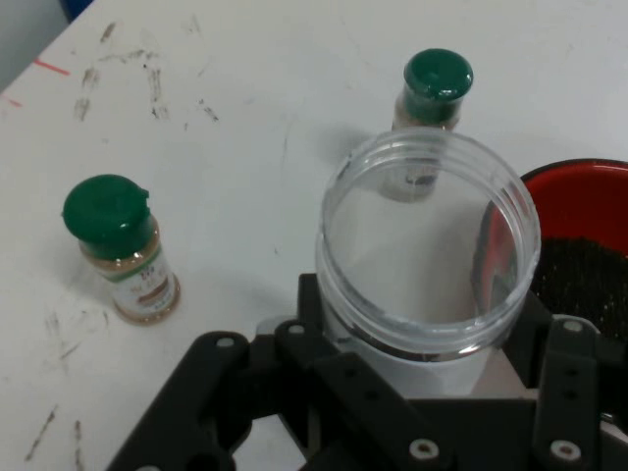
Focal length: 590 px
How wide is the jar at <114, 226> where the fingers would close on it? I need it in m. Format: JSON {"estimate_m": 0.035}
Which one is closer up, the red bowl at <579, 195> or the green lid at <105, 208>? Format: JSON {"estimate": "green lid"}
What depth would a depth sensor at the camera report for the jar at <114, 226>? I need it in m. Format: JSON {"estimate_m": 0.270}
